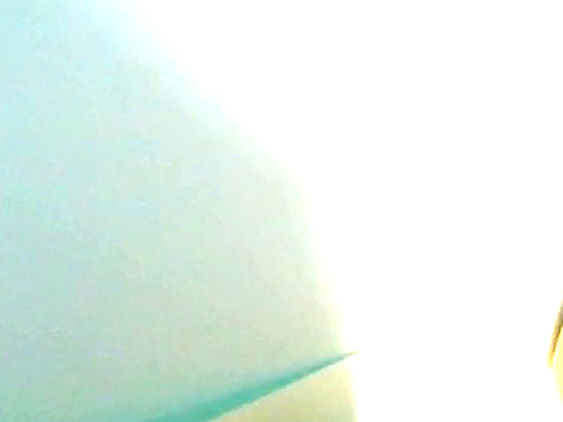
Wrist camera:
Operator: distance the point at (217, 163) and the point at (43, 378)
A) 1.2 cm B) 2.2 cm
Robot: B) 2.2 cm
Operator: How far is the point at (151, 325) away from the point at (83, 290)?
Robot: 0.8 cm.
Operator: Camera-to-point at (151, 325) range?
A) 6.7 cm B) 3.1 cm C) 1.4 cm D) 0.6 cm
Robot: A) 6.7 cm
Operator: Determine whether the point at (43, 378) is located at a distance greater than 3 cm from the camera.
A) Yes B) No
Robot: A) Yes
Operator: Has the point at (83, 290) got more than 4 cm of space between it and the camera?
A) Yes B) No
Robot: A) Yes
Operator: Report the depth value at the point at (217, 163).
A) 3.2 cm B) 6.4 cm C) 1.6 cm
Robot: B) 6.4 cm
